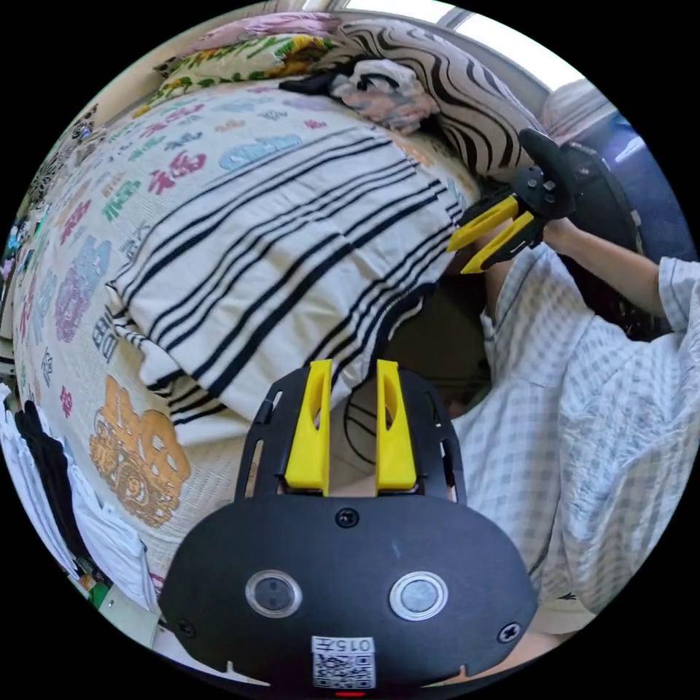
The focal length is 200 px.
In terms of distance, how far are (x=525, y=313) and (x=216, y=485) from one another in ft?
1.53

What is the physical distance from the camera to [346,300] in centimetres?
24.2

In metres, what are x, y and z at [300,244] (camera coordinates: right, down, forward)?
(-0.067, -0.137, 0.224)

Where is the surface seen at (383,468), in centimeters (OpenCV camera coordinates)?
(1.0, 3.8, 6.4)

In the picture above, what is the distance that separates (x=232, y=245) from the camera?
20.3 cm

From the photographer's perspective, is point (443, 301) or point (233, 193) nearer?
point (233, 193)

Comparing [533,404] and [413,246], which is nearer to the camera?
[533,404]

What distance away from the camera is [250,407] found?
19.7 cm

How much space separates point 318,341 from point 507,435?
23.3 cm

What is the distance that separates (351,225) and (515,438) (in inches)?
12.70

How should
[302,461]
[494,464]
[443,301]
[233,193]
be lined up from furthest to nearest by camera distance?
[443,301] → [233,193] → [494,464] → [302,461]

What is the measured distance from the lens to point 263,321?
211 mm

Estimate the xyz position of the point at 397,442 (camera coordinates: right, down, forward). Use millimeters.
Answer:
(16, 32, 72)

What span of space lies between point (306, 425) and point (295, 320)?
16.4 cm

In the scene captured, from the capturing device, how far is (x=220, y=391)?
189 millimetres

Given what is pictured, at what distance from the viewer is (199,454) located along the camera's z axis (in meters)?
0.17

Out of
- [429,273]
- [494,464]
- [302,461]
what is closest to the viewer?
[302,461]

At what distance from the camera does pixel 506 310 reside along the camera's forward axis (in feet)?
0.88

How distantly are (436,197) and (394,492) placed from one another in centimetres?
45.2

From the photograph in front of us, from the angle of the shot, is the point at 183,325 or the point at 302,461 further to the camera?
the point at 183,325

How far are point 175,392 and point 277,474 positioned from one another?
201 mm

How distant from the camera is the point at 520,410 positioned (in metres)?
0.17

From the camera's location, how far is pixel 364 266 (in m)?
0.25
